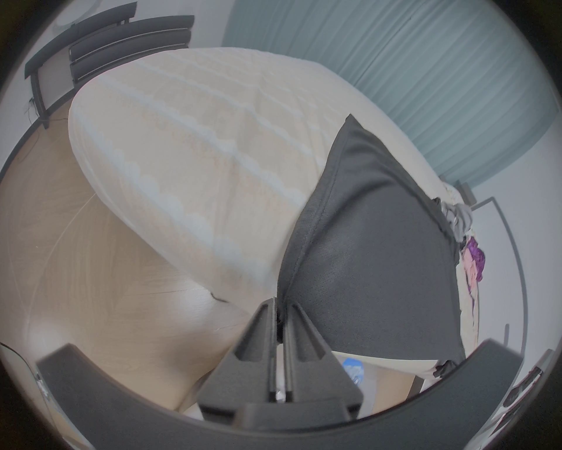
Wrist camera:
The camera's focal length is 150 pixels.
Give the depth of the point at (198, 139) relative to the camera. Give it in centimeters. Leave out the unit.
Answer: 12.4
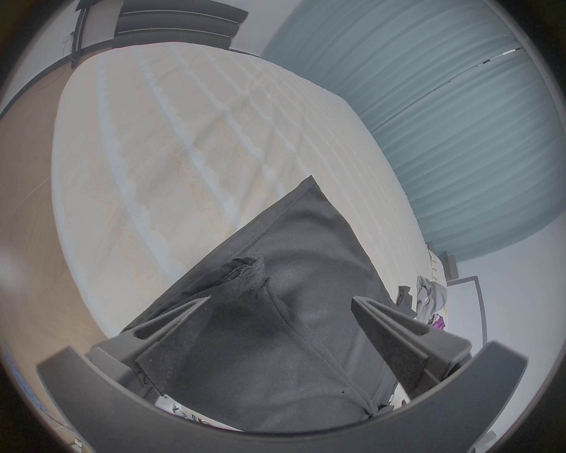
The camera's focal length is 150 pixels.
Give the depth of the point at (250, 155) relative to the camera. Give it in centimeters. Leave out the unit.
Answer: 18.6
